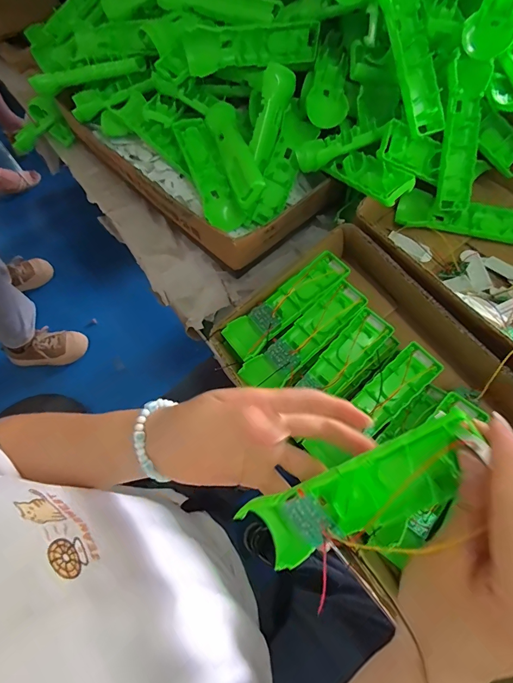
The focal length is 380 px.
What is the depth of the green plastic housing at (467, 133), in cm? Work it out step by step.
Edges: (470, 58), (444, 215)
Physical size ≈ 18.3 cm
Apparent size = sqrt((470 - 444)^2 + (215 - 58)^2) = 159 px
Depth = focal length * physical size / apparent size = 380 * 18.3 / 159 = 43.7 cm
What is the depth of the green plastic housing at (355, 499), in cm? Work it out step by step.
Edges: (235, 520), (468, 416)
Physical size ≈ 15.4 cm
Apparent size = sqrt((468 - 235)^2 + (520 - 416)^2) = 255 px
Depth = focal length * physical size / apparent size = 380 * 15.4 / 255 = 22.9 cm
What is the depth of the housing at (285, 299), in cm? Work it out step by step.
Edges: (231, 348), (343, 262)
Physical size ≈ 16.5 cm
Apparent size = sqrt((343 - 231)^2 + (348 - 262)^2) = 141 px
Depth = focal length * physical size / apparent size = 380 * 16.5 / 141 = 44.5 cm
